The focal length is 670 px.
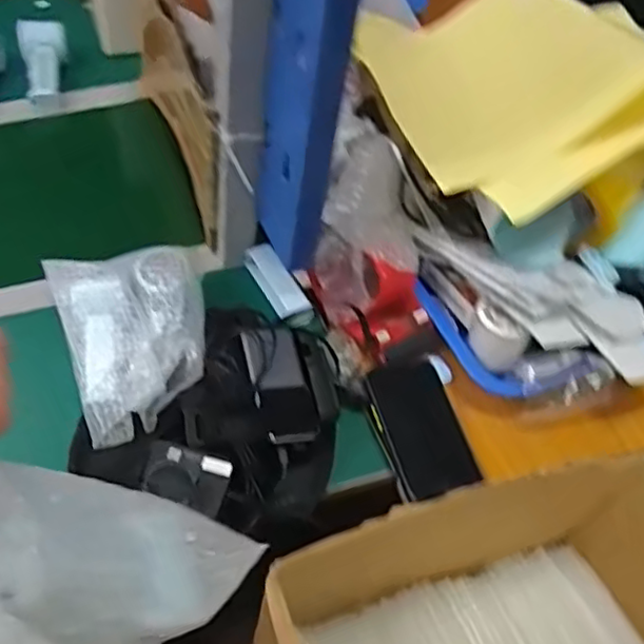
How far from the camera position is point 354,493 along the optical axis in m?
0.634

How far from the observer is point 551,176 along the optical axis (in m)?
0.685

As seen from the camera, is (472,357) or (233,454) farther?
(472,357)

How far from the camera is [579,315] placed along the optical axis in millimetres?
693

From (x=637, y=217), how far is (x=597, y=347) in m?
0.181

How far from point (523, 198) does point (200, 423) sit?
0.364 metres

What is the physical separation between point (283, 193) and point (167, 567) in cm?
45.5

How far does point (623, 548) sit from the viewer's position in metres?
0.745

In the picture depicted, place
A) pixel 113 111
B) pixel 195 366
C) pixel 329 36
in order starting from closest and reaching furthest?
pixel 329 36 → pixel 195 366 → pixel 113 111

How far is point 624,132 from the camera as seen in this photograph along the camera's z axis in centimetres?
69.9

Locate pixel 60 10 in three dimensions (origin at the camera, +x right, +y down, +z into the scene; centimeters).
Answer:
(-41.1, -47.9, 107.0)

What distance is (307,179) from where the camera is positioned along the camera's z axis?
644mm

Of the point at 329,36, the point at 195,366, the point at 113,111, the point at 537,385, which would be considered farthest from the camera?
the point at 113,111

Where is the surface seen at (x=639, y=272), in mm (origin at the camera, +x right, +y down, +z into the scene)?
(328, -46, 782)

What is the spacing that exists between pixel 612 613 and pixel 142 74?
2.896ft

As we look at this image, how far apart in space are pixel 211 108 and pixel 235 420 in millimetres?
298

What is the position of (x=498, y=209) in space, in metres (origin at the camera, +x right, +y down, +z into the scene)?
(0.157, -0.100, 0.674)

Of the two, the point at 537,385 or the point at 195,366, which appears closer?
the point at 195,366

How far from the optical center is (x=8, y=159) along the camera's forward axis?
0.933 meters

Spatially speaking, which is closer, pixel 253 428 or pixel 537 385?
pixel 253 428

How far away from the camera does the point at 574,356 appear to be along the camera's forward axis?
0.685 meters

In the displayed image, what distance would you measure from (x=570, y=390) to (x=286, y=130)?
0.359 meters

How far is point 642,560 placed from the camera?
2.412ft
